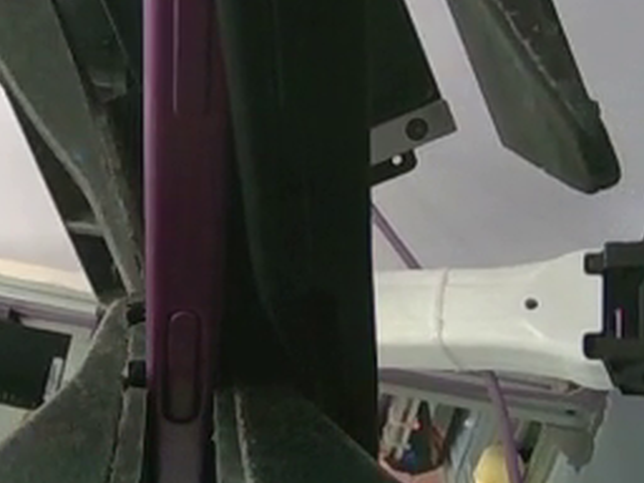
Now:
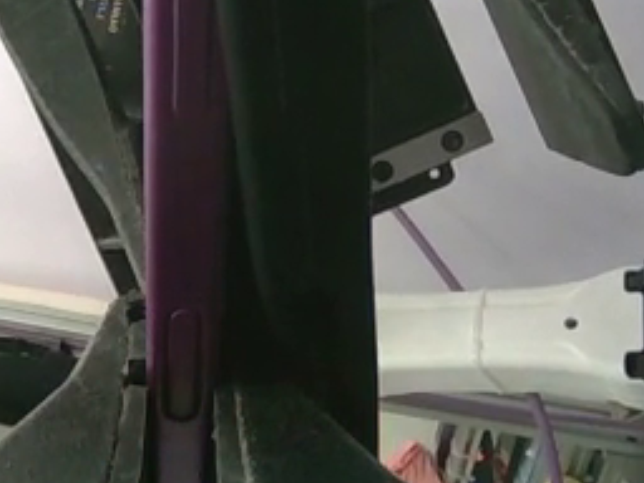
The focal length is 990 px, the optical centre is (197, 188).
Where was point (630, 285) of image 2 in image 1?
[590, 268]
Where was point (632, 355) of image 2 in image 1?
[590, 337]
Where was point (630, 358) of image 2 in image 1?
[588, 339]
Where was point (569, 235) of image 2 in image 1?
[519, 213]
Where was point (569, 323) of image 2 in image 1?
[529, 303]
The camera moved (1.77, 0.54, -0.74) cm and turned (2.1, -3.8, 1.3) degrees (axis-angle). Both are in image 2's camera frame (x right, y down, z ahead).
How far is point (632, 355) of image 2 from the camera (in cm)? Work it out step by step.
In image 1: (590, 337)
Lens distortion: small
With the camera's turn undone = (590, 337) rotated by (-2.1, 3.8, -1.3) degrees = (675, 369)
Disparity in x = 675 − 632 = 43 px
Pixels from centre = 675 − 197 = 478 px
Depth = (focal length × move right − pixels from centre × move ahead) ÷ disparity = (990 × 1.77 − 478 × (-0.74)) ÷ 43 = (1752.3 − (-353.72)) ÷ 43 = 2106.02 ÷ 43 = 49.0 cm
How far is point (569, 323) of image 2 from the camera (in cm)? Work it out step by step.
In image 1: (529, 303)
Lens distortion: small
With the camera's turn undone = (529, 303) rotated by (-2.1, 3.8, -1.3) degrees = (609, 335)
Disparity in x = 609 − 569 = 40 px
Pixels from centre = 609 − 197 = 412 px
Depth = (focal length × move right − pixels from centre × move ahead) ÷ disparity = (990 × 1.77 − 412 × (-0.74)) ÷ 40 = (1752.3 − (-304.88)) ÷ 40 = 2057.18 ÷ 40 = 51.4 cm
